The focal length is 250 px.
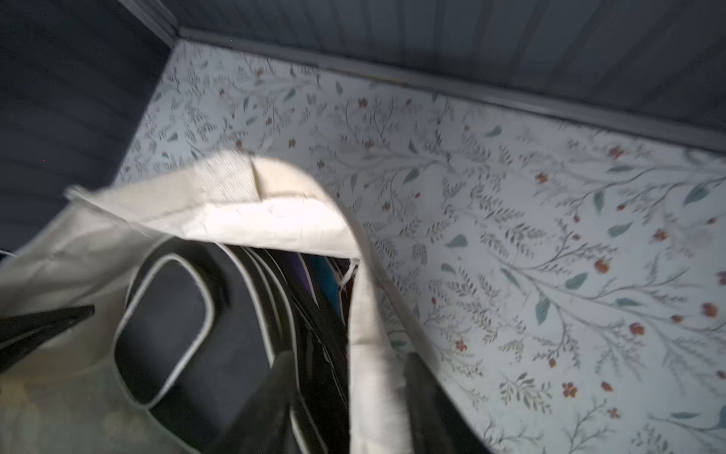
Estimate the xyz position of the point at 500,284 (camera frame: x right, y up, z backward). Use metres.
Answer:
(0.202, -0.078, -0.349)

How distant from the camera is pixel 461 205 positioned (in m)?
0.378

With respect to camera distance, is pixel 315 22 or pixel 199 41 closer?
pixel 315 22

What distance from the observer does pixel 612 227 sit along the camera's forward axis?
1.060 ft

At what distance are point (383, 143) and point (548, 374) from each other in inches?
14.71

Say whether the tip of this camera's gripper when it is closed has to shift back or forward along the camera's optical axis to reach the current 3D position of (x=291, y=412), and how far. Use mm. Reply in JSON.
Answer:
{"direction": "back", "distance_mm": 27}

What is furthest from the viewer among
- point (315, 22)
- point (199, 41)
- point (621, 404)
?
point (199, 41)

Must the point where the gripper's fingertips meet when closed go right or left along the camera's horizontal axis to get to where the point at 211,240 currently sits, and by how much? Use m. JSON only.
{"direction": "left", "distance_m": 0.097}

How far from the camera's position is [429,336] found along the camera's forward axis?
0.361m

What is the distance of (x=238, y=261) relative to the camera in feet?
0.672

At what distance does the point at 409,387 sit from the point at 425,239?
0.318m

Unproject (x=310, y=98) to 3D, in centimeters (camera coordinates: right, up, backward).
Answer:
(-7.9, 21.8, -47.8)

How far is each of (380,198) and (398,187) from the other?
3.3cm

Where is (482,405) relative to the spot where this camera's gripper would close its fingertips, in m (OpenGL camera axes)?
(0.169, -0.171, -0.236)

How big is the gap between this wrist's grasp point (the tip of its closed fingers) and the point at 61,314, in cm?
25.1

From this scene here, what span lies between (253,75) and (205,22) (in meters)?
0.188

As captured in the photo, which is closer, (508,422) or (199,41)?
(508,422)

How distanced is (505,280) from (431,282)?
97 mm

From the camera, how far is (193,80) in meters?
0.567

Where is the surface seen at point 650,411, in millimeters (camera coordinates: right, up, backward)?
(337, -198, -288)

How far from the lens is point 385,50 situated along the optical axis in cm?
41.9

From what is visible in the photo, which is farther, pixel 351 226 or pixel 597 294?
pixel 597 294

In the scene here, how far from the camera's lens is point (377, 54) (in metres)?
0.434

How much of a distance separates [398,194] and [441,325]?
0.192 meters

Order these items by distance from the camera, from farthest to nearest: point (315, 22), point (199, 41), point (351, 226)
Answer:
point (199, 41)
point (315, 22)
point (351, 226)

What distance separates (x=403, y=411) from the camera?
86mm

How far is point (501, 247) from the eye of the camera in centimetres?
35.5
